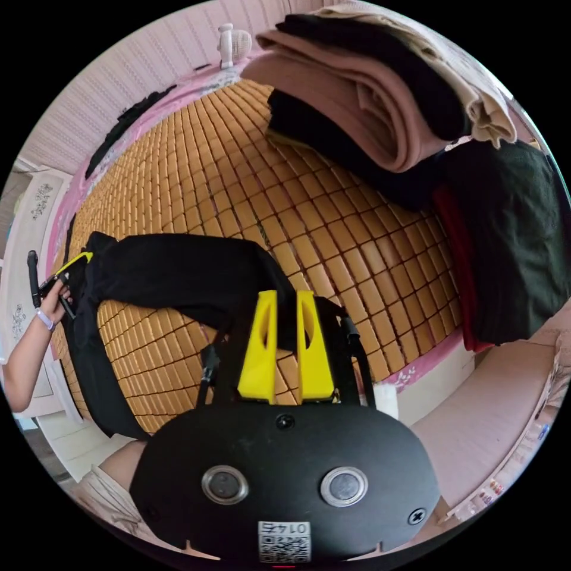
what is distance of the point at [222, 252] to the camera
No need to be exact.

I'd estimate 20 cm.

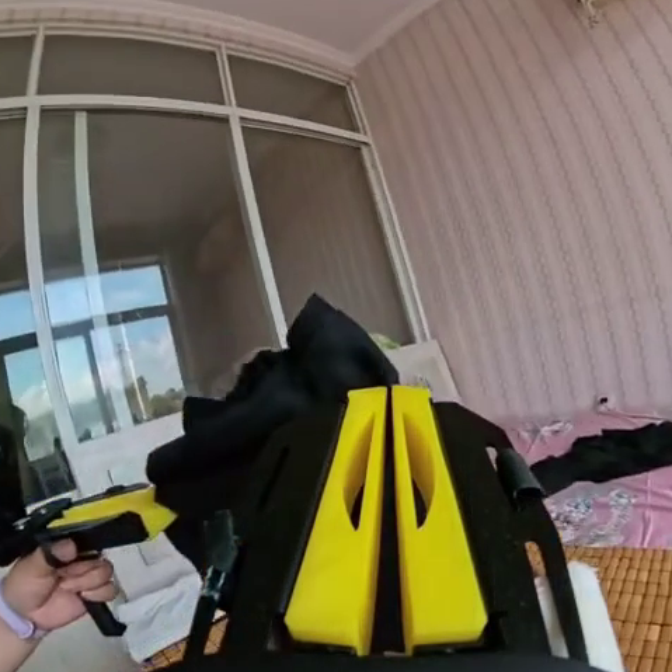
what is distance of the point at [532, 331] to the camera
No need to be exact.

I'd estimate 180 cm.

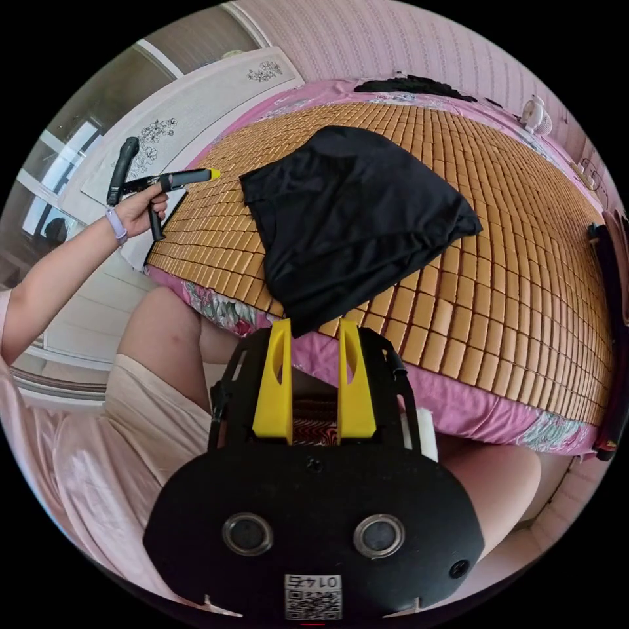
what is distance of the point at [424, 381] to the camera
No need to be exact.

I'd estimate 16 cm.

